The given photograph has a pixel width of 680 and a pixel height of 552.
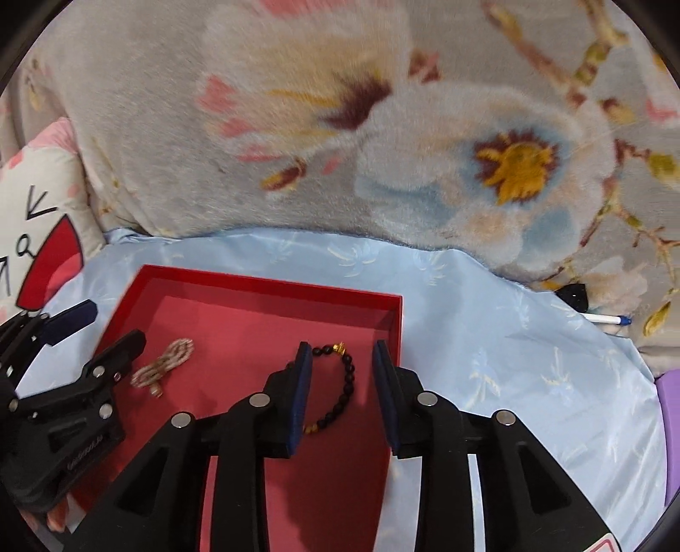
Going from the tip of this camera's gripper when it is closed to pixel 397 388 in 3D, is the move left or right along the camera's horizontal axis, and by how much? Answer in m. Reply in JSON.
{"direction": "right", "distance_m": 0.019}

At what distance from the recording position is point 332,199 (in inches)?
9.27

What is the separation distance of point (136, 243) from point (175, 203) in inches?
5.01

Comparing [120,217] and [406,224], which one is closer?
[406,224]

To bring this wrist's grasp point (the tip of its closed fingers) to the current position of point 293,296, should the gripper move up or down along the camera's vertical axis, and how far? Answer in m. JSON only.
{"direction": "up", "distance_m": 0.028}

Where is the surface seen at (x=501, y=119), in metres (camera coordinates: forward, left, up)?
(0.123, -0.105, 0.108)

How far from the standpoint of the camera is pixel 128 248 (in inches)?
12.22

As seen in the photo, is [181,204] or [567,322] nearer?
[567,322]

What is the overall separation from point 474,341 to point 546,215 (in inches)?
5.04

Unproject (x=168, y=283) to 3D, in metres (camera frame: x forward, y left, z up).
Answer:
(0.219, 0.172, 0.002)

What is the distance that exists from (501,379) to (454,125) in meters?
0.194

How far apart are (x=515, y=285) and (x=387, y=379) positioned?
222 millimetres

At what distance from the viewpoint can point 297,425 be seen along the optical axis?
77 millimetres

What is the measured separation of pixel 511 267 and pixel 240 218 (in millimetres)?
309

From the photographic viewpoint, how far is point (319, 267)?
26.3cm

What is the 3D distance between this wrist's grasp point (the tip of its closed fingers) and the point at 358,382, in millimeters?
68

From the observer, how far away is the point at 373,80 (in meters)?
0.132

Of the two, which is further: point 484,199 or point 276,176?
point 276,176

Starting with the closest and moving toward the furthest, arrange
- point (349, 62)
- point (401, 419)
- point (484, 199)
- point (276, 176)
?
point (401, 419) → point (349, 62) → point (484, 199) → point (276, 176)

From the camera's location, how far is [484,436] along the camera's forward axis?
0.211ft

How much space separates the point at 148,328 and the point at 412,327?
0.257 metres

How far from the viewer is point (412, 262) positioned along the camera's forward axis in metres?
0.249

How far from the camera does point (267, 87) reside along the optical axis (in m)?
0.148

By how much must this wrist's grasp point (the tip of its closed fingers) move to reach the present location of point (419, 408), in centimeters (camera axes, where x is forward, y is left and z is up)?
(-5.5, -2.4, -0.3)

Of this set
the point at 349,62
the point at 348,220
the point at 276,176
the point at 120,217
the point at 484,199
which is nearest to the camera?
the point at 349,62

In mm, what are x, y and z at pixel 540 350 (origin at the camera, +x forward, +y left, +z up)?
(185, -181, -60)

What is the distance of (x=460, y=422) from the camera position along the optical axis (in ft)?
0.213
